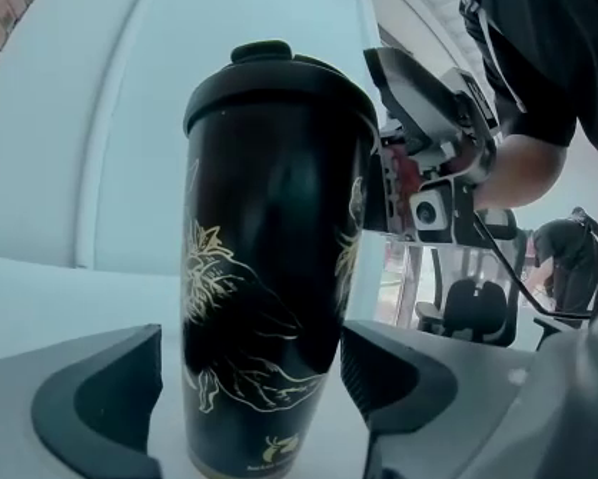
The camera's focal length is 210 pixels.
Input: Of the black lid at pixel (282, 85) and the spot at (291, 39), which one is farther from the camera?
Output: the spot at (291, 39)
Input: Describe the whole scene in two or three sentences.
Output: A black tumbler with gold floral line art stands on a pale surface between two dark-tipped gripper jaws. At the right, a person's arm in a dark sleeve is next to another device with a small camera on it. Farther back are an office-style chair and another person in dark clothing who is bending over.
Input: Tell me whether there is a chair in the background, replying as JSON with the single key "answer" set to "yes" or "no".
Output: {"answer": "yes"}
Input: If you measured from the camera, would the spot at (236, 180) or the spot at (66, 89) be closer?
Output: the spot at (236, 180)
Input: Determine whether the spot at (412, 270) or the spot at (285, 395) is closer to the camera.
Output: the spot at (285, 395)
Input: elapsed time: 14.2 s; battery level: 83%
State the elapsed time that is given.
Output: 14.2 s
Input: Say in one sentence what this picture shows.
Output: A close-up, wide-angle view shows a dark, gold-patterned lidded cup between the jaws of a gripper, with people and a chair off to the right.
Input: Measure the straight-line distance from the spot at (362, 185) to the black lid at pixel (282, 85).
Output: approx. 5.2 cm
